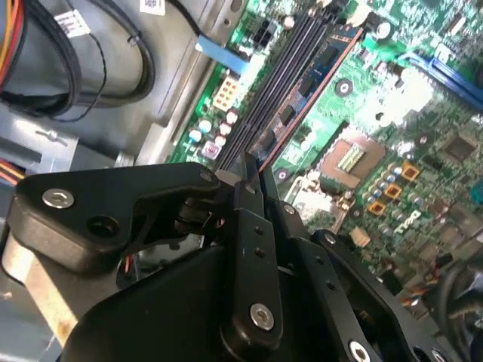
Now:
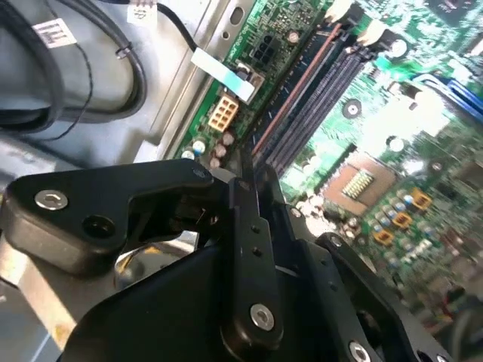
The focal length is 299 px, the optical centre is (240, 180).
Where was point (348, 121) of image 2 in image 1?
[340, 99]
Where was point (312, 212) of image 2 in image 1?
[309, 186]
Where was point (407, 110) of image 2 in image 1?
[394, 87]
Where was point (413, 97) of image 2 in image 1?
[399, 75]
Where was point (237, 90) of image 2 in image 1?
[238, 72]
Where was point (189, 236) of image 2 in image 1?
hidden
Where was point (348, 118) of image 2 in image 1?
[340, 96]
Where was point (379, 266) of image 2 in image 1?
[374, 237]
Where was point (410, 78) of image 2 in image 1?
[396, 57]
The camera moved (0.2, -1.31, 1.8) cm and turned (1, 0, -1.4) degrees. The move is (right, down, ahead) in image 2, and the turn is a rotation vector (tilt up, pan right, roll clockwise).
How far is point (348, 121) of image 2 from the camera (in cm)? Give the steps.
In image 1: (340, 99)
Lens distortion: small
Without the rotation = (340, 99) rotated by (-1, 0, 1.4) degrees = (341, 107)
Shift in y = 107 - 121 = -14 px
Pixels from centre = 107 - 180 = -73 px
Depth = (focal length * move down - pixels from centre * move ahead) / shift = (299 * (-1.31) - (-73) * 1.8) / (-14) = (-391.69 - (-131.4)) / (-14) = -260.29 / (-14) = 18.6 cm
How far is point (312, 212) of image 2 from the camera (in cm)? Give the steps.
In image 1: (309, 186)
Lens distortion: small
Without the rotation = (309, 186) rotated by (-1, 0, 1.4) degrees = (309, 193)
Shift in y = 193 - 212 = -19 px
Pixels from centre = 193 - 180 = 13 px
Depth = (focal length * move down - pixels from centre * move ahead) / shift = (299 * (-1.31) - 13 * 1.8) / (-19) = (-391.69 - 23.4) / (-19) = -415.09 / (-19) = 21.8 cm
